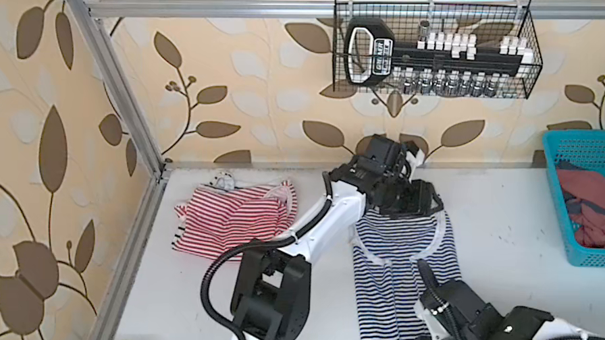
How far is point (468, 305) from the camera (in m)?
0.661
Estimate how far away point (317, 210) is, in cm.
71.5
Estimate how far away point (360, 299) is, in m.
0.993
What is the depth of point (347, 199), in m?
0.751
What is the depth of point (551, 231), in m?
1.108
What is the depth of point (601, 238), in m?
1.050
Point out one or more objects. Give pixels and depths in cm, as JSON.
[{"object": "pink red garment", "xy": [595, 228], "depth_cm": 105.8}]
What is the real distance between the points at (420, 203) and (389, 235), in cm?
20.6
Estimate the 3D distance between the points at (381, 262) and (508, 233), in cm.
29.7
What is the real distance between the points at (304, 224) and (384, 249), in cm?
40.5
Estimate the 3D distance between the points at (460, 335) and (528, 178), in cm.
66.2
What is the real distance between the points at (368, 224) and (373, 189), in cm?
31.0
